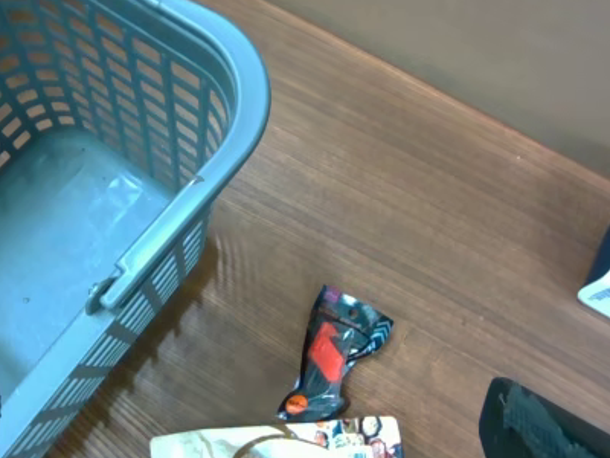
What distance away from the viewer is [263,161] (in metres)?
0.583

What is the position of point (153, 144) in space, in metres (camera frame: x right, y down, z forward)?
(-0.147, -0.082, 0.464)

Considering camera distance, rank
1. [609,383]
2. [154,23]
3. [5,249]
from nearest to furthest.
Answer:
[154,23]
[5,249]
[609,383]

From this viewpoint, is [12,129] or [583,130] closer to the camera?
[12,129]

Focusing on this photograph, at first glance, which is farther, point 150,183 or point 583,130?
point 583,130

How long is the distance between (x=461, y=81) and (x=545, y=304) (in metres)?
0.280

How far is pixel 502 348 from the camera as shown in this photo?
1.784 feet

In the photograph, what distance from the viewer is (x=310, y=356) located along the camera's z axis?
1.626ft

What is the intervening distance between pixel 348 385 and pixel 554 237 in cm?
29.2

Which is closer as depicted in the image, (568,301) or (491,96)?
(568,301)

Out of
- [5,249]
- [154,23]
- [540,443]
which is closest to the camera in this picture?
[540,443]

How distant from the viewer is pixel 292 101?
0.617 meters

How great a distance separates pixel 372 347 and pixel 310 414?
0.302 ft

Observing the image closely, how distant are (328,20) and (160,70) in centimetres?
37.4

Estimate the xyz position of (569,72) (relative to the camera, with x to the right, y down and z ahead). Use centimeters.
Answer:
(27.8, -16.6, 56.7)

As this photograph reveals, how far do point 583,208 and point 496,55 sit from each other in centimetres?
20.3

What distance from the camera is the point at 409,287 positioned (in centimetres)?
55.3

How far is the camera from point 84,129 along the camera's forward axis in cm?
53.1

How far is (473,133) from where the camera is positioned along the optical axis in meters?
0.633

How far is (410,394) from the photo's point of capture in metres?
0.514

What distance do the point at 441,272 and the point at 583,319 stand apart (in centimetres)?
15.5

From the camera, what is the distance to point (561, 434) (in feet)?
0.255

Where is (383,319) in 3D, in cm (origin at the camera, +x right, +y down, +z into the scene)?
(7.8, 9.3, 52.1)
